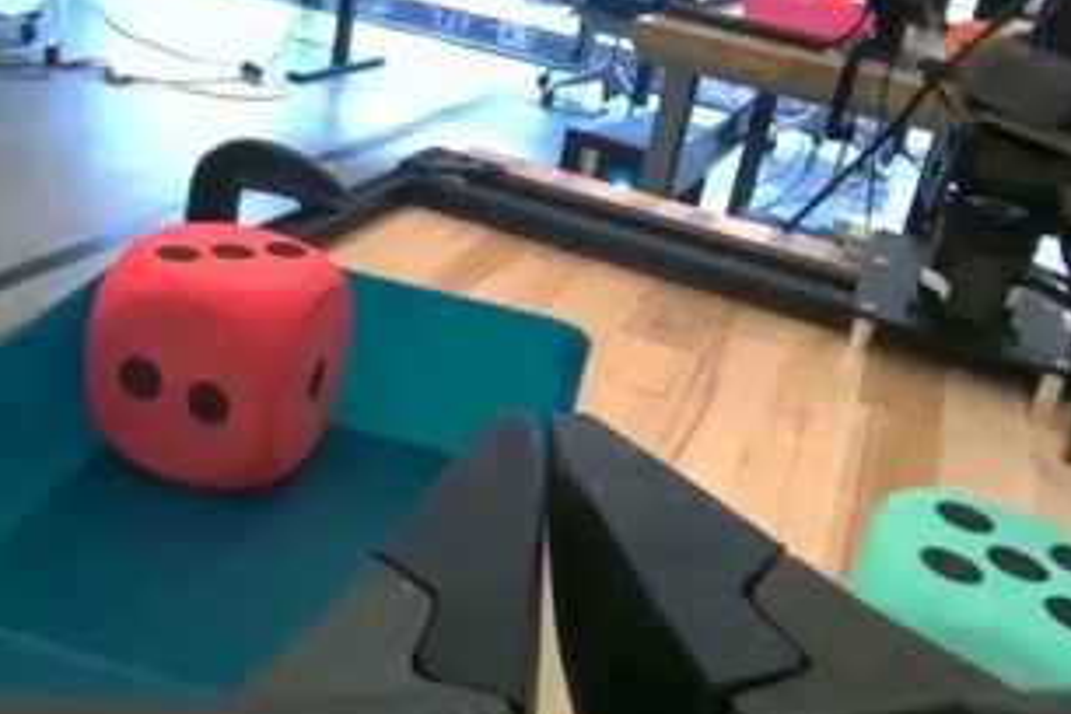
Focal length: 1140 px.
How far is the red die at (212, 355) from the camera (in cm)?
43.3
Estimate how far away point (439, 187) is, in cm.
79.6
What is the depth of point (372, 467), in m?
0.459
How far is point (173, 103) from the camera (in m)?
4.141
